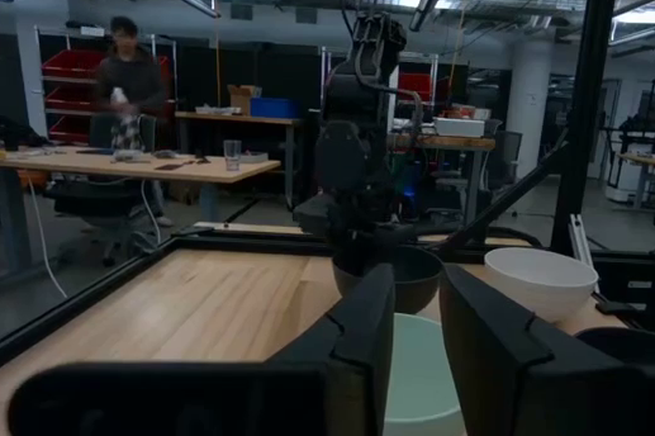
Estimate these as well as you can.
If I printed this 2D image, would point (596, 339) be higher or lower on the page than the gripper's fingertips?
Lower
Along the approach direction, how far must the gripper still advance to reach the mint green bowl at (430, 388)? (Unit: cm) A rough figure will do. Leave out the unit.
20
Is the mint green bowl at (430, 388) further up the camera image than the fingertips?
No
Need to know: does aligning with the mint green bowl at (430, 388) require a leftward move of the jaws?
No
